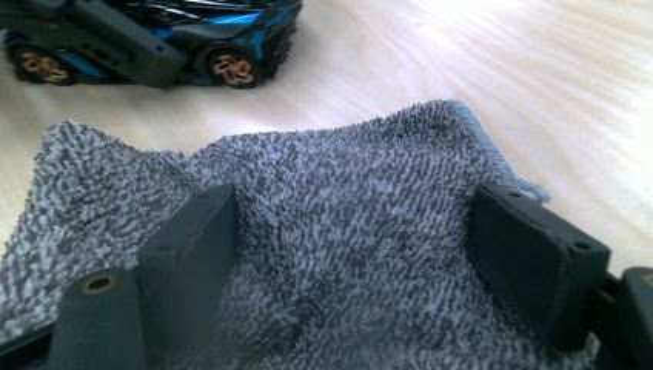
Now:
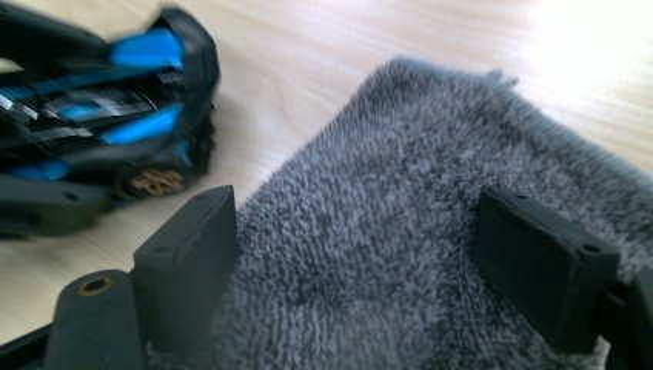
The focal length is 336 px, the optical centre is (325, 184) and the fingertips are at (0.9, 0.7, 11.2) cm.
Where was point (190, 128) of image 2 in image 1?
[268, 24]
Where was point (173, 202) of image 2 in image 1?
[241, 93]
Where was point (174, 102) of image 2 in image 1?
[263, 7]
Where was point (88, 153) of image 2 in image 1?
[186, 25]
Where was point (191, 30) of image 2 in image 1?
out of view
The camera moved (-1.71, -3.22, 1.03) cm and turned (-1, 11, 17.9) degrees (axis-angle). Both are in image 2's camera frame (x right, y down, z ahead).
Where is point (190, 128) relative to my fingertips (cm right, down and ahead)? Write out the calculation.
Same point in image 1: (268, 24)
Lens distortion: small
With the camera's turn undone = (268, 24) rotated by (1, -11, -17.9) degrees = (146, 43)
Shift in y = 43 - 128 = -85 px
Pixels from centre = 43 - 184 = -141 px
Depth = (focal length * move down - pixels from centre * move ahead) / shift = (336 * (-3.22) - (-141) * 1.03) / (-85) = (-1081.92 - (-145.23)) / (-85) = -936.69 / (-85) = 11.0 cm
Right of the camera = (x - centre x) * depth / focal length = (190 - 325) * 11.0 / 336 = -4.4 cm
Down from the camera = (y - centre y) * depth / focal length = (128 - 184) * 11.0 / 336 = -1.8 cm
Offset = (right, down, depth) - fingertips = (-4.4, -1.8, 11.0) - (0.9, 0.7, 11.2) = (-5.3, -2.5, -0.2) cm
Between the fingers? no
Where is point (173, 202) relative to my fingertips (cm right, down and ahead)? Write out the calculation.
Same point in image 1: (241, 93)
Lens distortion: small
With the camera's turn undone = (241, 93) rotated by (1, -11, -17.9) degrees = (141, 123)
Shift in y = 123 - 202 = -79 px
Pixels from centre = 123 - 184 = -61 px
Depth = (focal length * move down - pixels from centre * move ahead) / shift = (336 * (-3.22) - (-61) * 1.03) / (-79) = (-1081.92 - (-62.83)) / (-79) = -1019.09 / (-79) = 12.9 cm
Right of the camera = (x - centre x) * depth / focal length = (173 - 325) * 12.9 / 336 = -5.8 cm
Down from the camera = (y - centre y) * depth / focal length = (202 - 184) * 12.9 / 336 = 0.7 cm
Offset = (right, down, depth) - fingertips = (-5.8, 0.7, 12.9) - (0.9, 0.7, 11.2) = (-6.7, 0.0, 1.7) cm
Between the fingers? no
